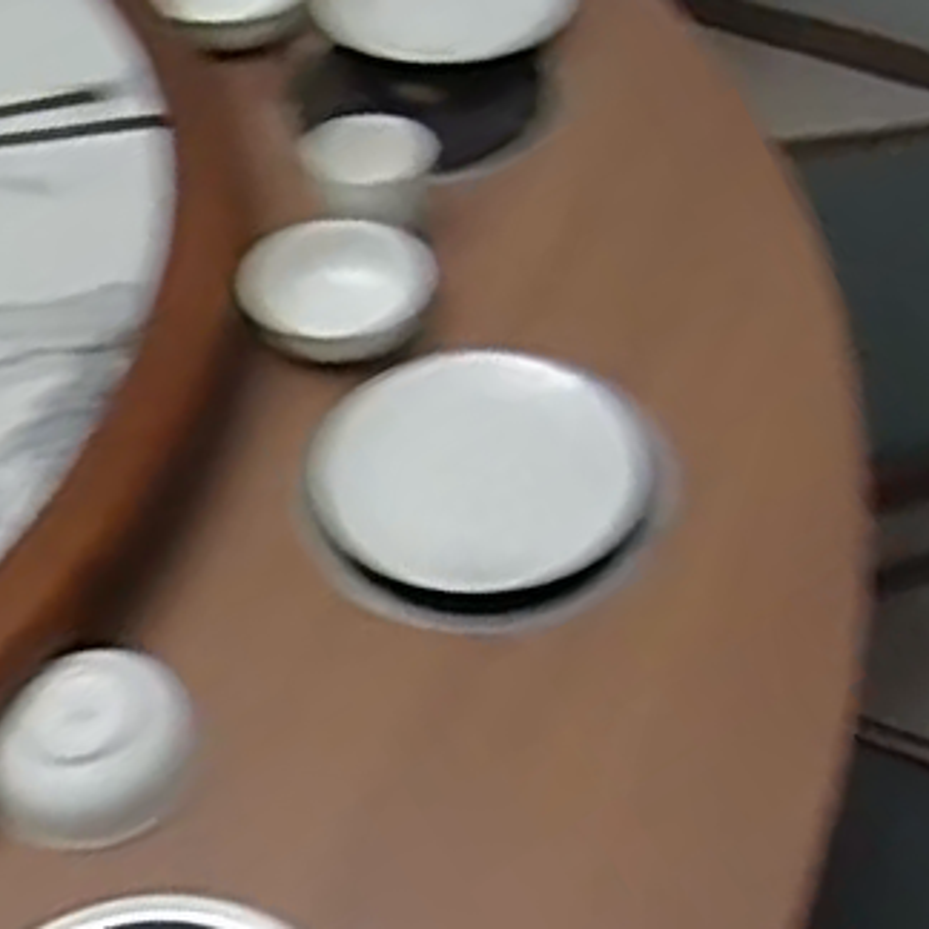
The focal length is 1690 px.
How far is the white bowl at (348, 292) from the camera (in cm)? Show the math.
Endpoints: (233, 285), (438, 285)
True size: about 13.6 cm
Size in the image = 438 - 233 = 205 px
Depth = focal length * true size / size in the image = 1690 * 13.6 / 205 = 112.1 cm
